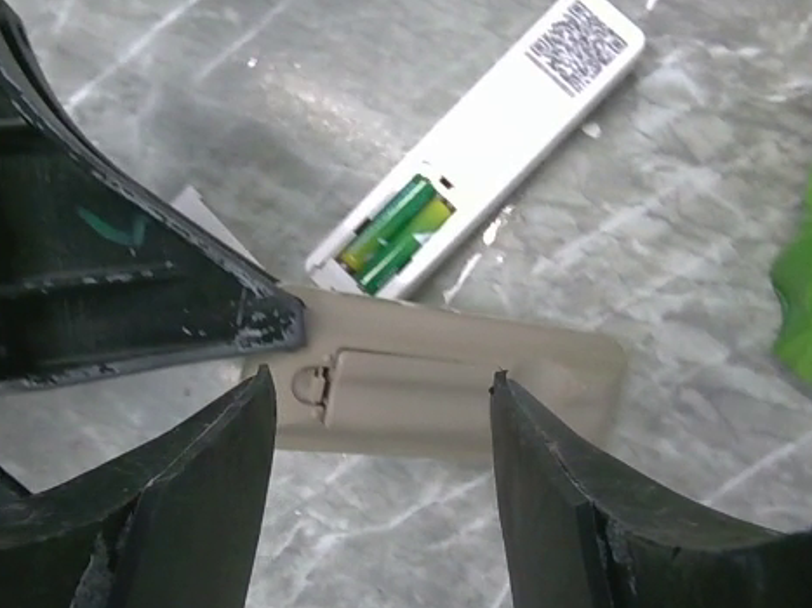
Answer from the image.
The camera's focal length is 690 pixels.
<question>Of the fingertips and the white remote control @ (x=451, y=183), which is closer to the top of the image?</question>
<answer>the white remote control @ (x=451, y=183)</answer>
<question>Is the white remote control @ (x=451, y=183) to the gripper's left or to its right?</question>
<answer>right</answer>
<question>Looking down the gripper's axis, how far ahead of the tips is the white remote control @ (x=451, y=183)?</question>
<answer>117 mm</answer>
